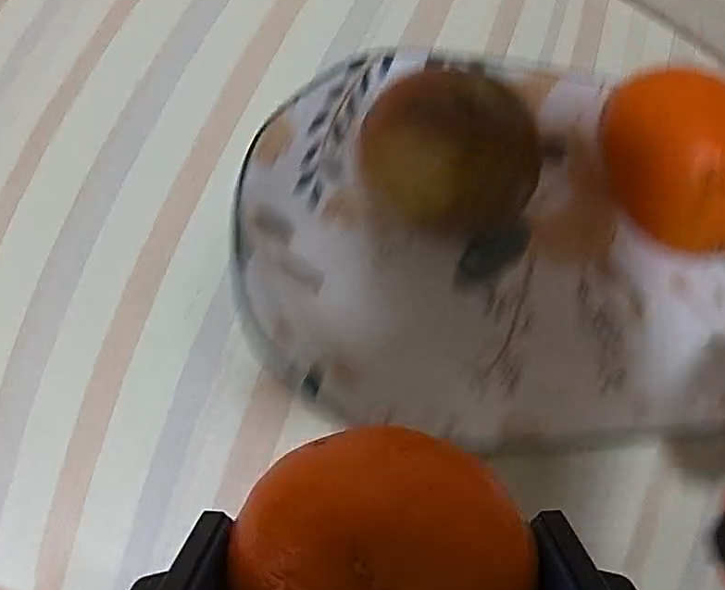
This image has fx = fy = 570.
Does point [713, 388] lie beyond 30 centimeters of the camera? No
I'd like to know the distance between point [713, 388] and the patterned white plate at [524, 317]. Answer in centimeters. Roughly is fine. Roughly 10 centimeters
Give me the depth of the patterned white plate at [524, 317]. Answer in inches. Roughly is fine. Roughly 9 inches
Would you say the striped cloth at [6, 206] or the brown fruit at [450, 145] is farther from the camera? The striped cloth
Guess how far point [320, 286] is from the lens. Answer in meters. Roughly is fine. Roughly 0.21 meters
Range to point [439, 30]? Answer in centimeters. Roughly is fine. Roughly 26 centimeters
